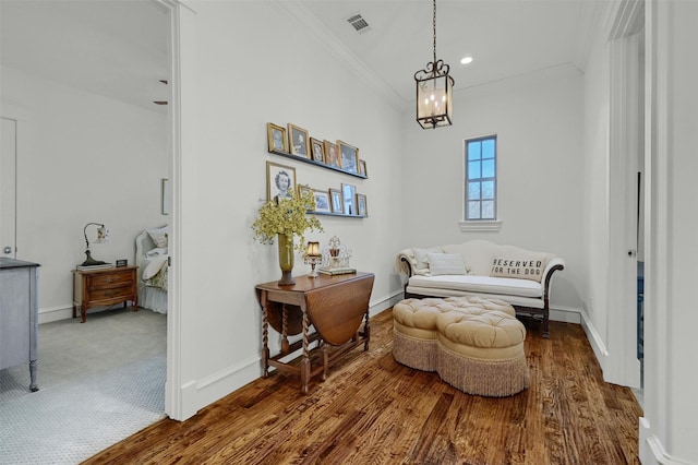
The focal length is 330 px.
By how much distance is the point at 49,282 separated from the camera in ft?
12.2

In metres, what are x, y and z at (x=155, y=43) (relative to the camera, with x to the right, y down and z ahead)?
(-1.76, -1.72, 2.96)

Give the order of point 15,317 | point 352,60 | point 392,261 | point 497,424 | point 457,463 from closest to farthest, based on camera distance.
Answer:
1. point 457,463
2. point 497,424
3. point 15,317
4. point 352,60
5. point 392,261

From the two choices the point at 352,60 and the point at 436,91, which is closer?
the point at 436,91

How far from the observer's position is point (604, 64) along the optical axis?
7.91 feet

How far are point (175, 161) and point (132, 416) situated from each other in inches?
56.3

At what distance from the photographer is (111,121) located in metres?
4.27

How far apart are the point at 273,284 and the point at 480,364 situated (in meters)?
1.46

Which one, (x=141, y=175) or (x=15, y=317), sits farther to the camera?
(x=141, y=175)

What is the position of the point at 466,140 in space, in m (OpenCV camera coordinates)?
(1.58, -1.24, 4.38)

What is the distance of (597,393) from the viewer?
2027 millimetres

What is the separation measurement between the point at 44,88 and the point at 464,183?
5.14 metres

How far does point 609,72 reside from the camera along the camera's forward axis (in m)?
2.26

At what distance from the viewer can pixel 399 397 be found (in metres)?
2.01

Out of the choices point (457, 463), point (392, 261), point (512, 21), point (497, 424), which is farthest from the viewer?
point (392, 261)

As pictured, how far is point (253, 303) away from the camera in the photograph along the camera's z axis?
228 cm

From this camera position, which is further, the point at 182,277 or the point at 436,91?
the point at 436,91

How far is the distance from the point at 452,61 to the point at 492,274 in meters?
2.45

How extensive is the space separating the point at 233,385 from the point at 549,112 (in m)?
4.34

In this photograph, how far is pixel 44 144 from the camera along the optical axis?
12.1ft

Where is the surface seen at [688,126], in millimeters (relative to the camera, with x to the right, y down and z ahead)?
(1252, -392, 1199)

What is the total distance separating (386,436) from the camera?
1627 millimetres

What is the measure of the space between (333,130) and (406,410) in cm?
246
